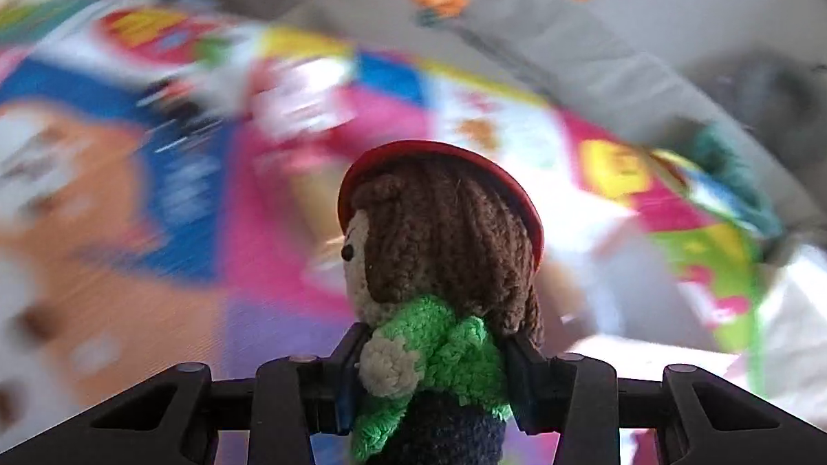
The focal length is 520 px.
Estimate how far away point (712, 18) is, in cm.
127.8
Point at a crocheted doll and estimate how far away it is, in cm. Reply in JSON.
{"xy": [440, 232], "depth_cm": 13.3}
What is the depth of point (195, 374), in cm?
8.6
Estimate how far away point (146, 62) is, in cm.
36.8
